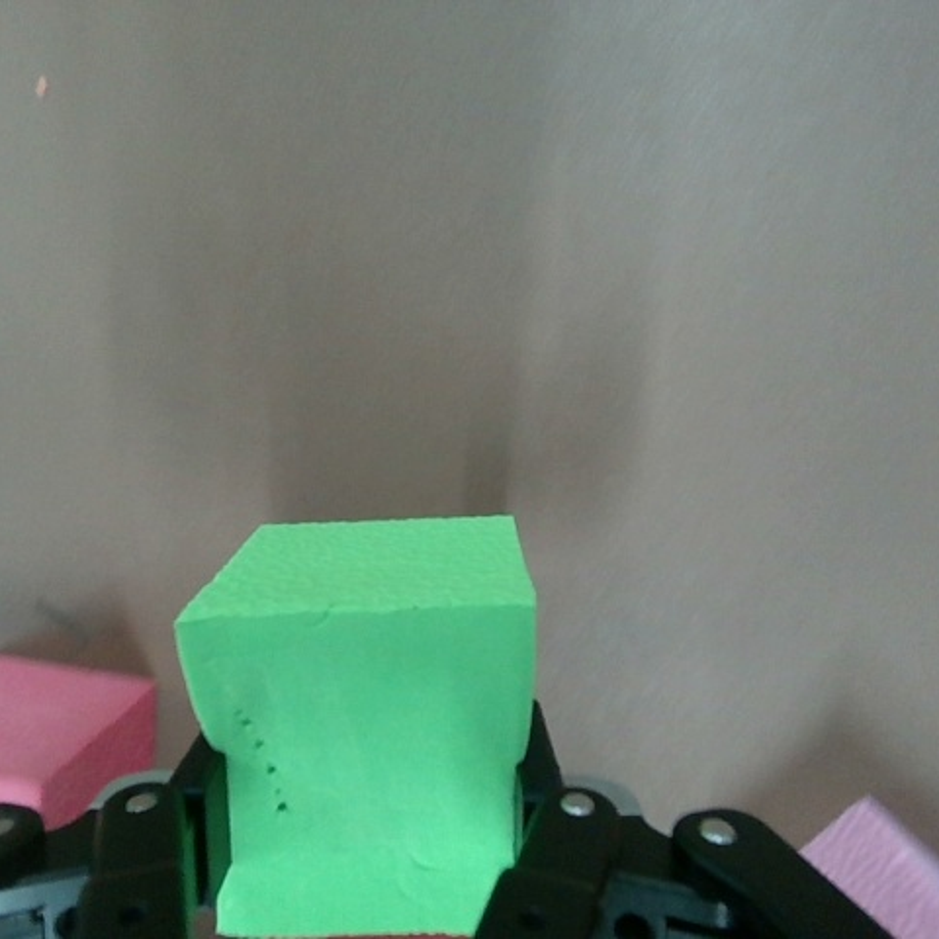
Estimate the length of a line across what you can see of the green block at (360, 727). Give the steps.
Real size ~ 5.5 cm
Opposite edges: (201, 729), (528, 725)
Size in pixels = sqrt((528 - 201)**2 + (729 - 725)**2) = 327 px
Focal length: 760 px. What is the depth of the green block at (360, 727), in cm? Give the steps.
Depth = focal length * real size / size in pixels = 760 * 5.5 / 327 = 12.8 cm
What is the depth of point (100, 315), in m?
0.219
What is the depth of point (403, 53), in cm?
19.6
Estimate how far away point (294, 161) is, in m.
0.204
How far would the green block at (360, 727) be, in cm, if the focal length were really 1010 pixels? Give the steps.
Depth = focal length * real size / size in pixels = 1010 * 5.5 / 327 = 17.0 cm
